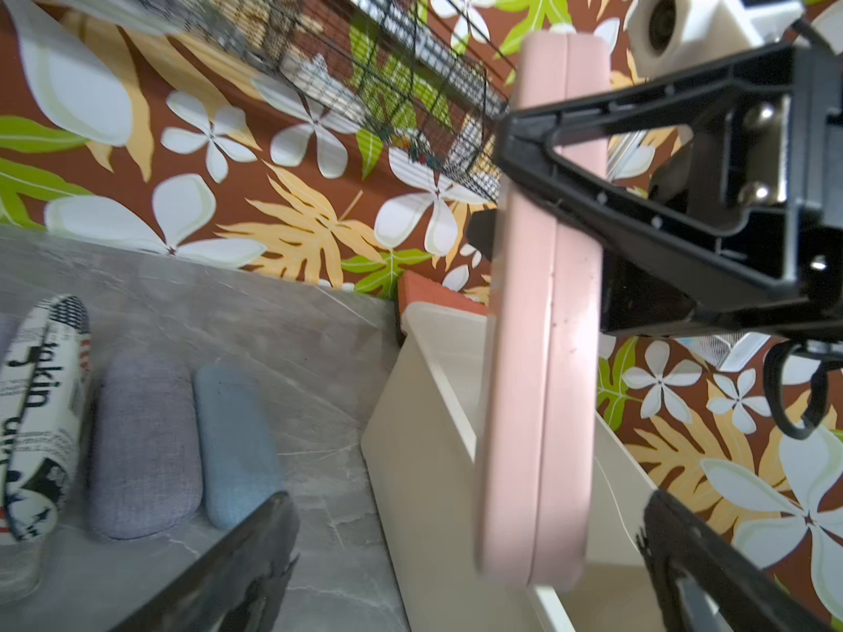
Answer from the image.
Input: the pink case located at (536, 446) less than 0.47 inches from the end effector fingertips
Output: no
